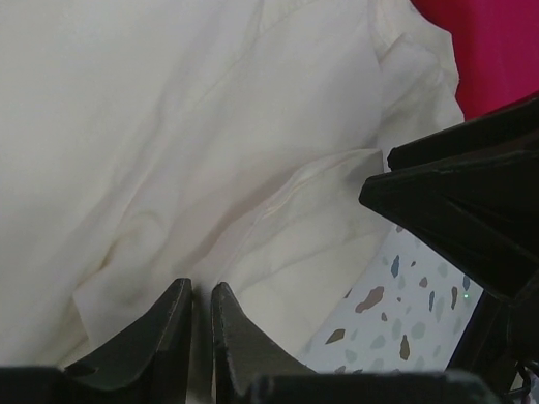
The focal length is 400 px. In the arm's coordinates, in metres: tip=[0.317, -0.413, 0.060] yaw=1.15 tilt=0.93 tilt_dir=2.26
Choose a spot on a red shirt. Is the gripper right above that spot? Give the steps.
Red shirt: at (497, 21)
Going straight down, the gripper lands at: (160, 272)
Error right in the picture ≈ 0.251 m
Error up in the picture ≈ 0.163 m
Picture right, in the arm's axes = (cos(yaw), sin(yaw)) = (cos(1.15), sin(1.15)) = (0.408, 0.913)
Picture up, in the arm's axes = (-sin(yaw), cos(yaw)) = (-0.913, 0.408)
Move = error right × picture right + error up × picture up = 0.251 × (0.408, 0.913) + 0.163 × (-0.913, 0.408) = (-0.046, 0.296) m
Goal = tip + move = (0.317, -0.413) + (-0.046, 0.296) = (0.271, -0.117) m
Distance to move = √((-0.046)² + 0.296²) = 0.300 m
Lined up (within 0.02 m)? 0.300 ≥ 0.02, so no
